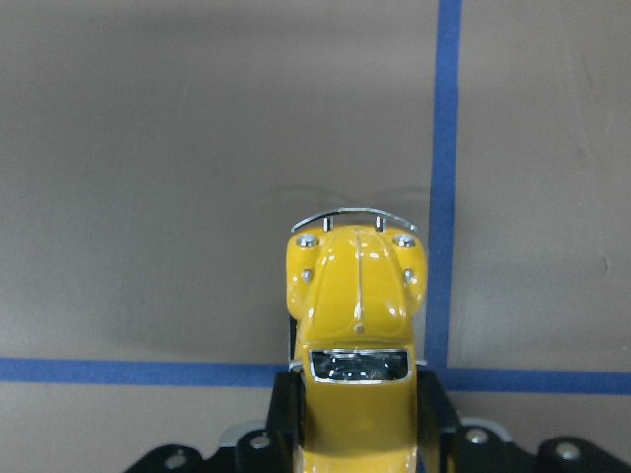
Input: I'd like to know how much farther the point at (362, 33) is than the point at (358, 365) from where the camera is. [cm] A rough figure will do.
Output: My estimate is 6 cm.
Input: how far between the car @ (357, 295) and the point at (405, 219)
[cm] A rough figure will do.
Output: Somewhere around 6 cm.
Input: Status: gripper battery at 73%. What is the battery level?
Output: The gripper battery is at 73%.
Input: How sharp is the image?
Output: Slightly soft and grainy
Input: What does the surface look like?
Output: It is a plain grey surface marked with blue lines.
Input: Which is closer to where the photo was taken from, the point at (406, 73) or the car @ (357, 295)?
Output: The car @ (357, 295).
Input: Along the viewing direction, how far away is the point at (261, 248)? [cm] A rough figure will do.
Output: Approximately 19 cm.
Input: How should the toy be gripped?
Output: Hold it gently by both sides of its body so the paint and bumper aren't damaged.
